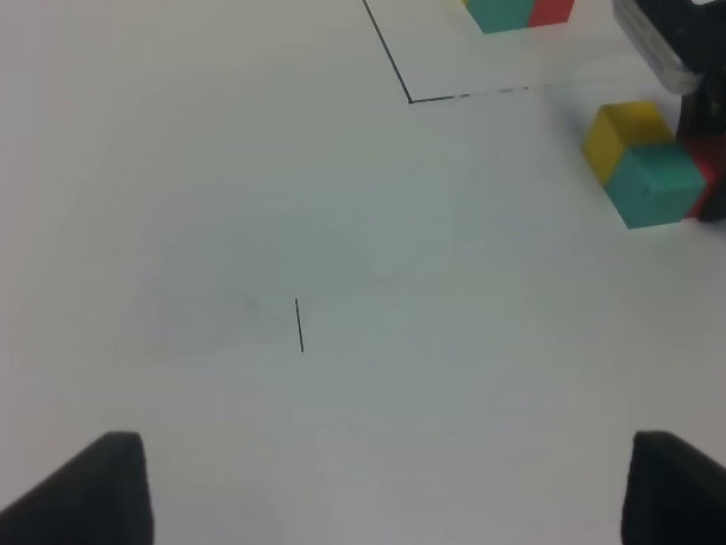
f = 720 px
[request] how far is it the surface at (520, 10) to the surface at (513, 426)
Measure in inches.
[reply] roughly 13.9 inches
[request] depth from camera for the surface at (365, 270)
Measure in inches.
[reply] roughly 17.5 inches
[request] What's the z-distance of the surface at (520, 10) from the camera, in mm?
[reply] roughly 582 millimeters
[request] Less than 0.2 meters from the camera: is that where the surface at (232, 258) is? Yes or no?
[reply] no
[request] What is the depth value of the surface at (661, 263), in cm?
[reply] roughly 46.3 centimeters
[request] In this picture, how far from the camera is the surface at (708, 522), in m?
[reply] roughly 0.090 meters
